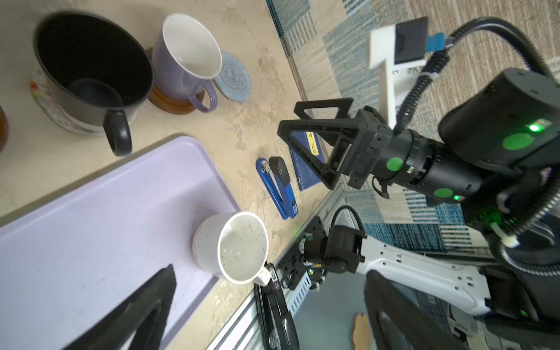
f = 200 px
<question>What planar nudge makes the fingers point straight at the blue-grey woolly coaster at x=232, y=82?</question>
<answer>Left by 3.3 inches and up by 2.2 inches.</answer>
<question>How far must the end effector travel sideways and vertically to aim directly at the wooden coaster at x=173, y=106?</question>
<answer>Left by 6.3 inches and up by 1.2 inches.</answer>
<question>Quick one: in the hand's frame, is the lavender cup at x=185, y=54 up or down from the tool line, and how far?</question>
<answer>Up by 4.0 inches.</answer>
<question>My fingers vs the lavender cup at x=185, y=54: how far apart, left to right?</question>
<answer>Left by 5.7 inches.</answer>
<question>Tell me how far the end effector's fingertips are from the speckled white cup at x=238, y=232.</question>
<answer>9.6 inches.</answer>
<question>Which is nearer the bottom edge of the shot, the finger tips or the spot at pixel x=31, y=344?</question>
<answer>The spot at pixel x=31, y=344.</answer>
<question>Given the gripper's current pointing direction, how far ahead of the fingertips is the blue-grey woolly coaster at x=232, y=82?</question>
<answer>15.8 inches.</answer>
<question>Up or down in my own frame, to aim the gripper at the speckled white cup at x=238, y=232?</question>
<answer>Down.</answer>
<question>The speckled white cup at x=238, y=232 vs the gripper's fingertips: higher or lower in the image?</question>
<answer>Higher.</answer>
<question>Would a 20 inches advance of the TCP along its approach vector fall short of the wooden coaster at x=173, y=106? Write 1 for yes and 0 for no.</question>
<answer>0</answer>
